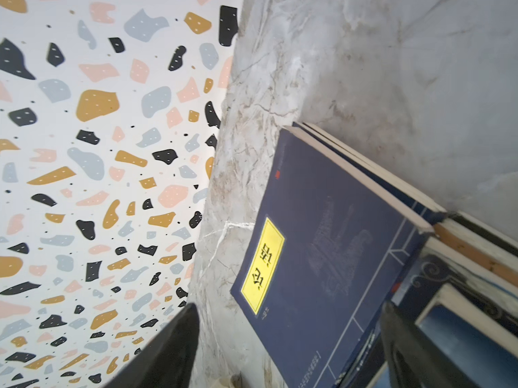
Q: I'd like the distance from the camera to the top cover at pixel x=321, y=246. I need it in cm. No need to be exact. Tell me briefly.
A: Approximately 16 centimetres.
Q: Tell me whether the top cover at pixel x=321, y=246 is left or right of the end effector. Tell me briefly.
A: Should be right.
